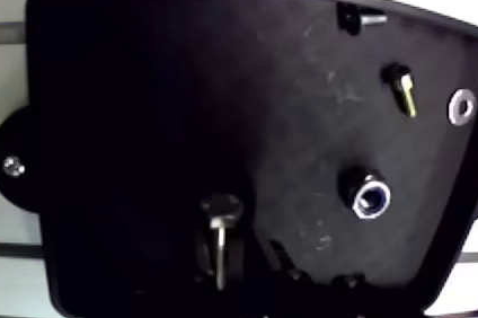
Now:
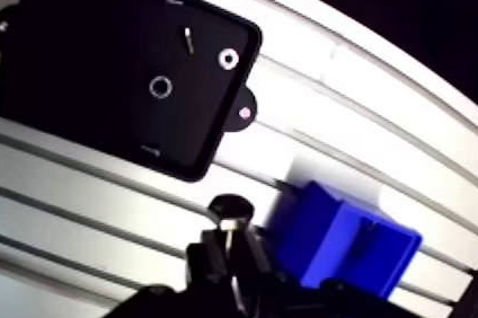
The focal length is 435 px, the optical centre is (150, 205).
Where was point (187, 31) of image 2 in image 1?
[406, 79]
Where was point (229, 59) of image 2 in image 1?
[464, 107]
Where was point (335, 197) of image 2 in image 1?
out of view
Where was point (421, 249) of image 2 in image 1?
out of view
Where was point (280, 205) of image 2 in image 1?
out of view
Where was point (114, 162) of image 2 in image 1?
hidden
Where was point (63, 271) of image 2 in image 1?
out of view
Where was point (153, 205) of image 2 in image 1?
out of view
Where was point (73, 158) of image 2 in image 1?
out of view
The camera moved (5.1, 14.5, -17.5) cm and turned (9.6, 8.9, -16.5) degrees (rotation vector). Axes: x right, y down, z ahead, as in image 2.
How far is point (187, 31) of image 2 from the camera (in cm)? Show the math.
Same point in image 1: (406, 79)
Lens distortion: too large to triangulate
Depth ≈ 33.2 cm
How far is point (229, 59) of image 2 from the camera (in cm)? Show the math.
Same point in image 1: (464, 107)
Lens distortion: too large to triangulate
Depth ≈ 35.0 cm
